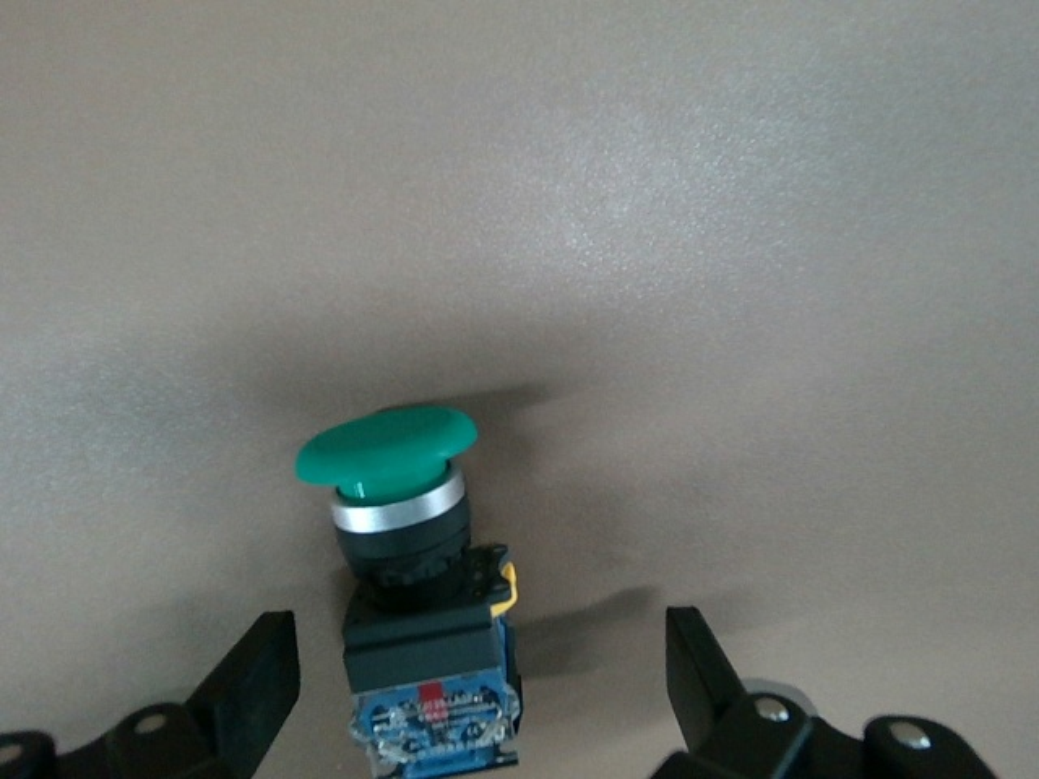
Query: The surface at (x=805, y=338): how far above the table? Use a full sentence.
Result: Measured up from the table, the surface at (x=805, y=338) is at 0 cm.
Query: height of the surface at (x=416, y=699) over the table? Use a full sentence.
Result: Relative to the table, the height of the surface at (x=416, y=699) is 3 cm.
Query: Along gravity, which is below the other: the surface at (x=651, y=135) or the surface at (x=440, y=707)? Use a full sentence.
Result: Of the surface at (x=651, y=135) and the surface at (x=440, y=707), the surface at (x=651, y=135) is lower.
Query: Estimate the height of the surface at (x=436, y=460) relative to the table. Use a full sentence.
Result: The surface at (x=436, y=460) is 2 cm above the table.
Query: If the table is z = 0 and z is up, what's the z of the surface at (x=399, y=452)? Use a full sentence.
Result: Relative to the table, the height of the surface at (x=399, y=452) is 2 cm.
